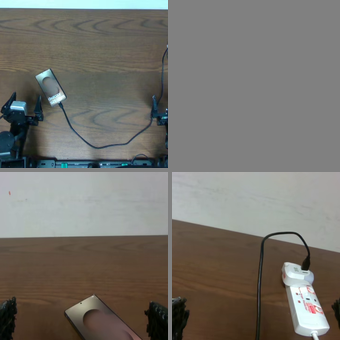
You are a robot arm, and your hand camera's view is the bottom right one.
> Is the strip @ (308, 309) left or right of the gripper, and by how much? (Unit: inches) No need to be exact.
right: 4 inches
> how far is the strip @ (308, 309) in front of gripper along the direction its pointing
(Unit: inches) No need to be exact.
6 inches
